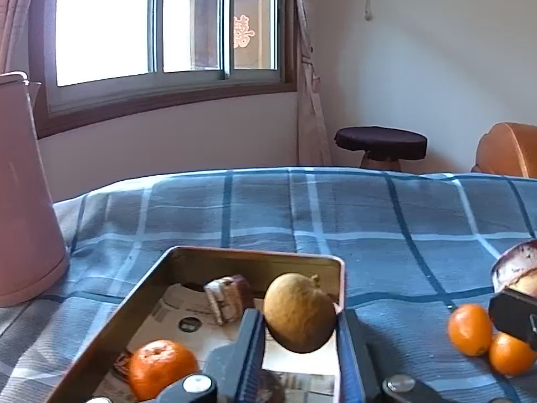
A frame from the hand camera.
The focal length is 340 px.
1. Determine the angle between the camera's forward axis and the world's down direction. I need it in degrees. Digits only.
68
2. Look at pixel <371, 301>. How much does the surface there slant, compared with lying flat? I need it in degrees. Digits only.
0
